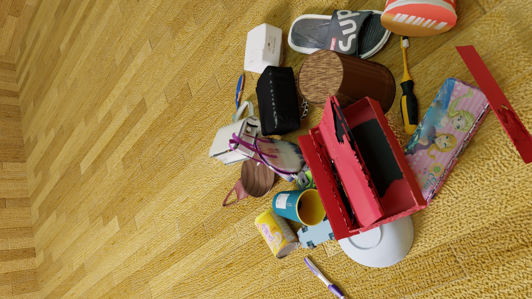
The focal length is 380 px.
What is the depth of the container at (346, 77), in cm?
73.9
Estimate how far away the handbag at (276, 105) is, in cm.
91.9
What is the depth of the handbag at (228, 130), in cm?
100.1
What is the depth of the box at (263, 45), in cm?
97.5
